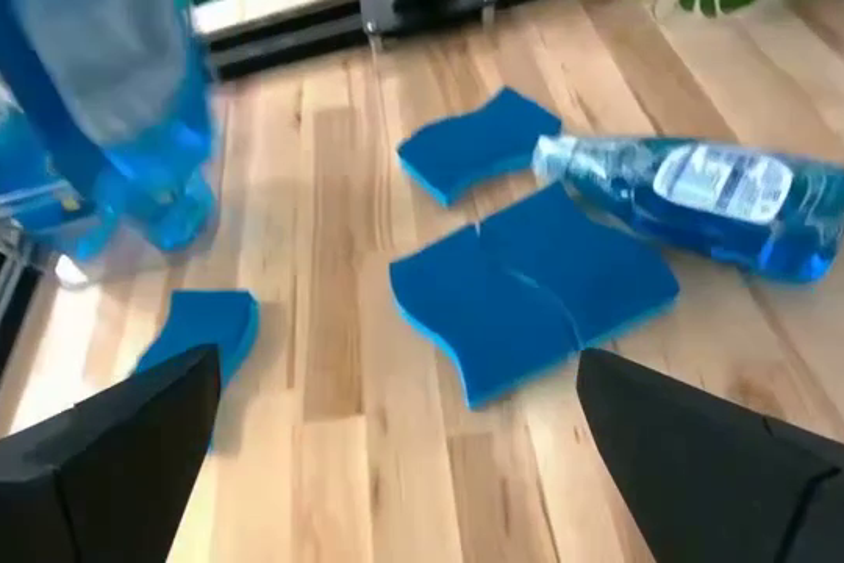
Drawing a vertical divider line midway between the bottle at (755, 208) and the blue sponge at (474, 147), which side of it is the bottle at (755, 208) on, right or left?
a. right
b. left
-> a. right
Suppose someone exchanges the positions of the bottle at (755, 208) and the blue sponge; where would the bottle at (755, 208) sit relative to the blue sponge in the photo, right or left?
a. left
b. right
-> a. left
